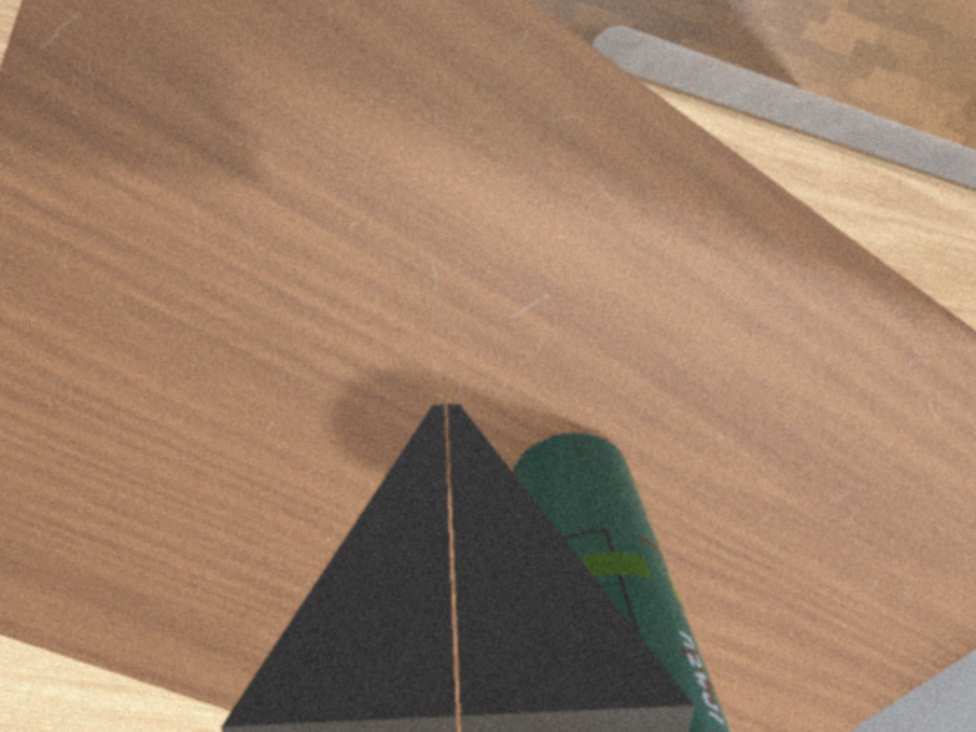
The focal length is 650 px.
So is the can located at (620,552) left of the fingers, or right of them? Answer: Right for the can located at (620,552).
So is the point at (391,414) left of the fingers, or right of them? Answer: Left for the point at (391,414).
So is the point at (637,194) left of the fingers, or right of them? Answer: Right for the point at (637,194).
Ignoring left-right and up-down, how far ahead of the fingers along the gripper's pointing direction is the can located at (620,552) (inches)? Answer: Still 1.6 in.
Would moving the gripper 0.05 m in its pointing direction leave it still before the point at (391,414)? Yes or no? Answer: Yes
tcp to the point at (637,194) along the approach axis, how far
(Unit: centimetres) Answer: About 10.6 cm.
